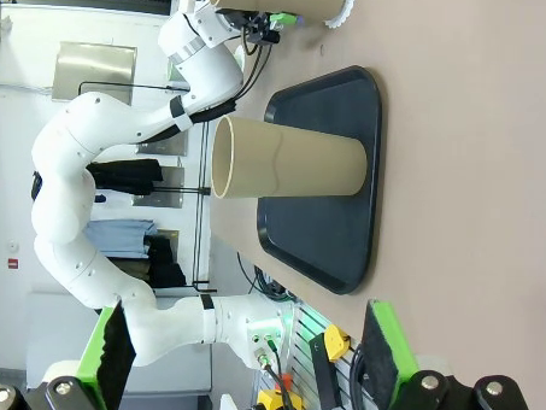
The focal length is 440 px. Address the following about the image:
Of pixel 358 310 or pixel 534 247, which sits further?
pixel 358 310

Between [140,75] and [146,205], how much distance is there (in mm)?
1279

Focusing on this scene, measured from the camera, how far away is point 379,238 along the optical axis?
45.5 cm

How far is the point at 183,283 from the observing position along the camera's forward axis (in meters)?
4.08

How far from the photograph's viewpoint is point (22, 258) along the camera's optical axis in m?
3.74

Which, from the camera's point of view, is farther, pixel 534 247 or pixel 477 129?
pixel 477 129

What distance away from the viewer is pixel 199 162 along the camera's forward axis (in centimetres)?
426.3

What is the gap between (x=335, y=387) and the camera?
2.534 feet

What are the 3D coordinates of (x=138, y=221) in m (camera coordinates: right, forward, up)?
(-1.253, 3.937, -0.157)

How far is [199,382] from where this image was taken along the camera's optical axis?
470.0cm

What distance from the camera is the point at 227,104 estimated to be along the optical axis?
0.79 m

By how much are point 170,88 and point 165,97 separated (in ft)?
0.32

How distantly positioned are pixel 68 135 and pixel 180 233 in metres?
3.60

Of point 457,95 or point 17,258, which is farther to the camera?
point 17,258

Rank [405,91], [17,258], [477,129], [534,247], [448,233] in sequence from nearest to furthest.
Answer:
1. [534,247]
2. [477,129]
3. [448,233]
4. [405,91]
5. [17,258]

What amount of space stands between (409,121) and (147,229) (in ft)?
12.36

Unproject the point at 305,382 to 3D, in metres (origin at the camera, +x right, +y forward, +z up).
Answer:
(0.074, 0.891, -0.383)

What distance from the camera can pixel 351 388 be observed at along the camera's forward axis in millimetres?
705

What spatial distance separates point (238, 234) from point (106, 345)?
0.79 m

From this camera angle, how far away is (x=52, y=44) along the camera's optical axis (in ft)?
12.12

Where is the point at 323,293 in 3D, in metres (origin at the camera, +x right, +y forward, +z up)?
(0.065, 0.551, -0.113)

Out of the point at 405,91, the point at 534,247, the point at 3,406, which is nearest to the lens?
the point at 3,406

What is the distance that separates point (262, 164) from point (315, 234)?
0.19 metres
